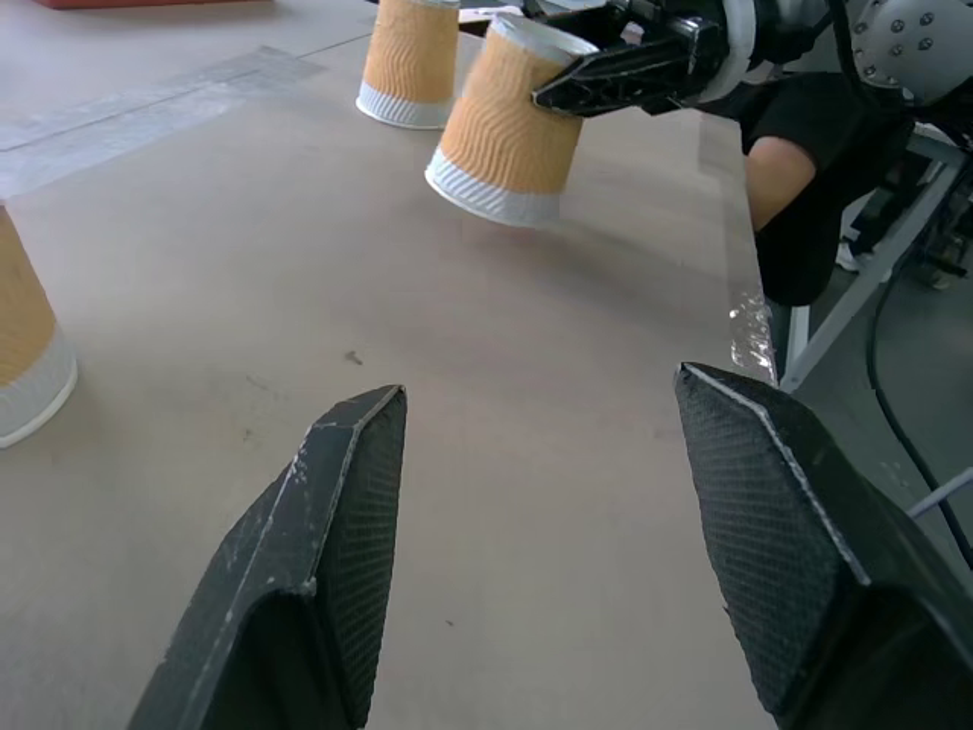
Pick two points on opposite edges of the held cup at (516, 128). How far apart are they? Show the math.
Actual span ≈ 9.2 cm
Edge pixels: (481, 217), (556, 29)
Span in the image = √((556 - 481)² + (217 - 29)²) = 202 px
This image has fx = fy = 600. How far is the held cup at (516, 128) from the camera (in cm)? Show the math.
Distance = focal length × actual span / span in the image = 600 × 9.2 / 202 = 27.3 cm
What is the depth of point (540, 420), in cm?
22.8
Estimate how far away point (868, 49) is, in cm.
29.3
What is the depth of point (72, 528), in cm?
15.6
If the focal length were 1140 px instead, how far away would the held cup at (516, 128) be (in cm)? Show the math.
Distance = focal length × actual span / span in the image = 1140 × 9.2 / 202 = 51.9 cm
